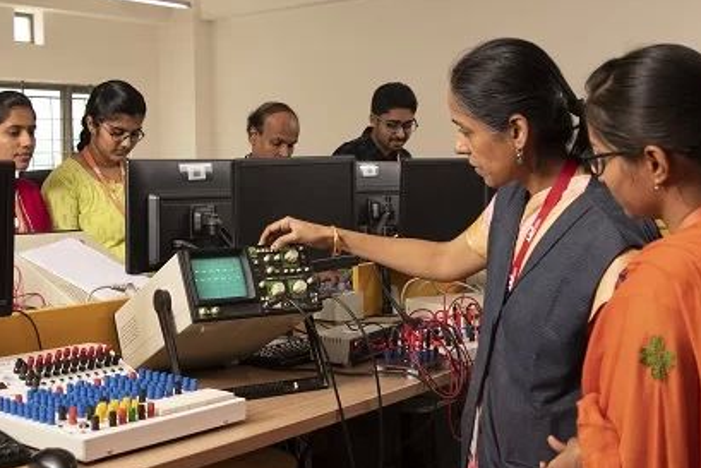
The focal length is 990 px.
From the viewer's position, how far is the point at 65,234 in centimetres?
250

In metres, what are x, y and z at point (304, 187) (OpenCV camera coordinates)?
(-0.12, -0.12, 2.51)

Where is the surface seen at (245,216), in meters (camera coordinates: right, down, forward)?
(-0.26, -0.04, 2.40)

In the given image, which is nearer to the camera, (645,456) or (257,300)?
(645,456)

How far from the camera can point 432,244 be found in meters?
2.14

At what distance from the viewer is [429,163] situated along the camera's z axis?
2905 millimetres

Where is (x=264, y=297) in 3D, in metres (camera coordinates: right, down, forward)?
(-0.17, 0.12, 1.96)

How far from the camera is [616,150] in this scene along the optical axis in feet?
4.38

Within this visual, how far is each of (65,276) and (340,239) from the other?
0.65 meters

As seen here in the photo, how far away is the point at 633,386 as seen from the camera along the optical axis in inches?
48.2

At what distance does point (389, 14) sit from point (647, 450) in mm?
6747

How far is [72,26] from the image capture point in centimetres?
819

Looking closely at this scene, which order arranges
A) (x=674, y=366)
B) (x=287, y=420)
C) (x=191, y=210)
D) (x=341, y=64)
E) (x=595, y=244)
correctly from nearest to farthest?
1. (x=674, y=366)
2. (x=595, y=244)
3. (x=287, y=420)
4. (x=191, y=210)
5. (x=341, y=64)

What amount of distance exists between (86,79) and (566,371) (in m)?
7.51

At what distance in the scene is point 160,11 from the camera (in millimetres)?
8803

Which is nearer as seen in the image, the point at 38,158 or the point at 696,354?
the point at 696,354

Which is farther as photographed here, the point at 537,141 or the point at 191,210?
the point at 191,210

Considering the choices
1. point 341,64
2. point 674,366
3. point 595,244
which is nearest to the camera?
point 674,366

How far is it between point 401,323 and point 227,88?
6.73 m

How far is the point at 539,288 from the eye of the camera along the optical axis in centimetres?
147

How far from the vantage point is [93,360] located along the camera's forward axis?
1860mm

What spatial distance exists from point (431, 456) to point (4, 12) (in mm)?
6249

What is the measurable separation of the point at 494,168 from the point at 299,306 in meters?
0.57
